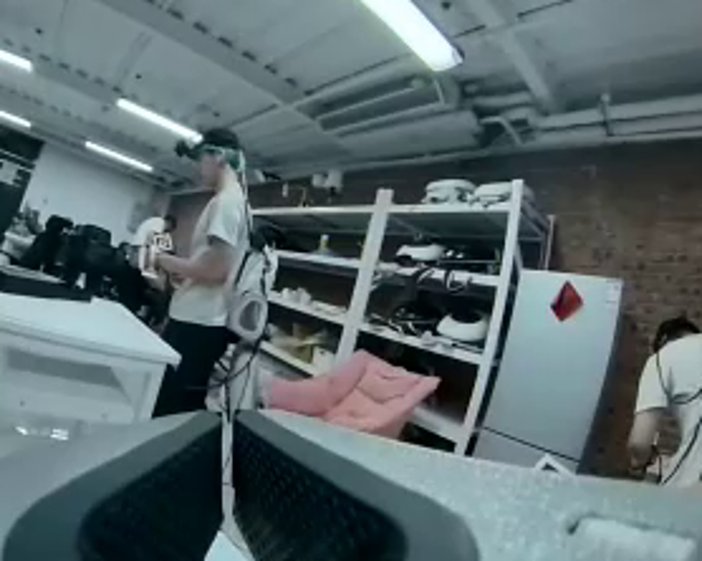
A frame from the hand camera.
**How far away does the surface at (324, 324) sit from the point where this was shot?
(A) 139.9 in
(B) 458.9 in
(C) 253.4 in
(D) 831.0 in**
A

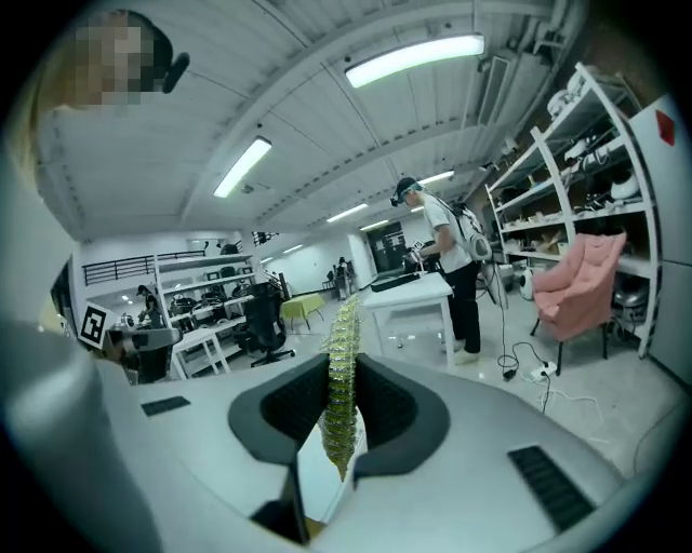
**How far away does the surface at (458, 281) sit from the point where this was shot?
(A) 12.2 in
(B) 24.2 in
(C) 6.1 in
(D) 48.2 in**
D

